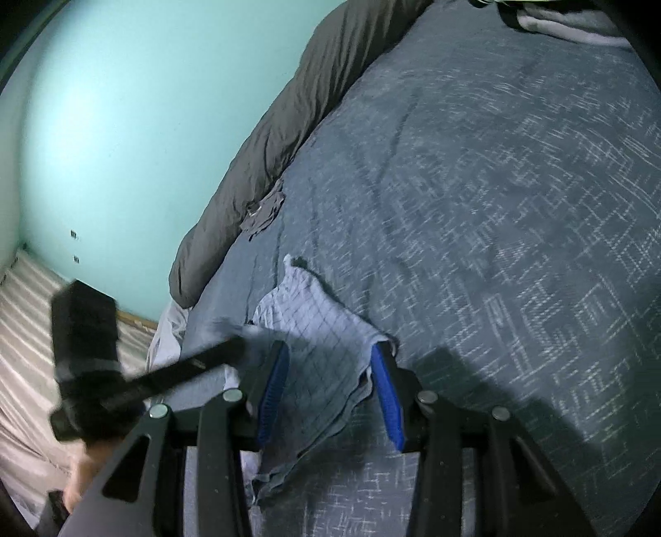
true distance the spot at (279, 118) to the spot at (144, 312) (millimeters) = 1939
how much farther the spot at (144, 312) is than the spot at (331, 261) (millimeters) = 1469
the spot at (156, 133) depth estimate (millimeters) = 868
the spot at (395, 95) depth (millimeters) = 345
depth reading for the spot at (504, 293) (millimeters) = 113
direct distance the spot at (504, 293)–the spot at (395, 95) (millimeters) = 409
estimated 3D distance, the spot at (260, 241) to the spot at (331, 261) (millimeters) = 392
